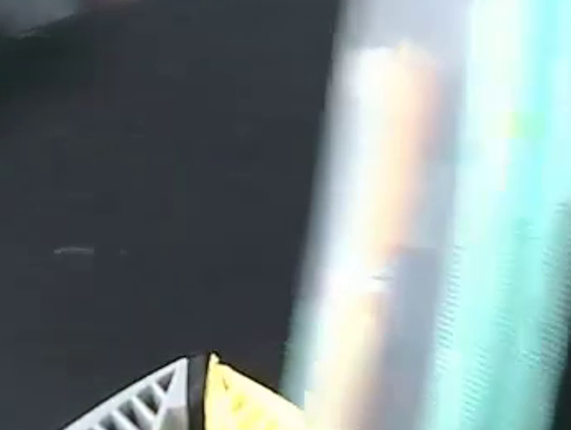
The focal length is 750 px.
depth reading for the surface at <94, 246>: 0.352 m
estimated 3D distance, the surface at <94, 246> to the surface at <180, 224>: 0.042 m
the surface at <79, 157> z distance from camera: 0.389 m
range to the surface at <288, 107>: 0.405 m
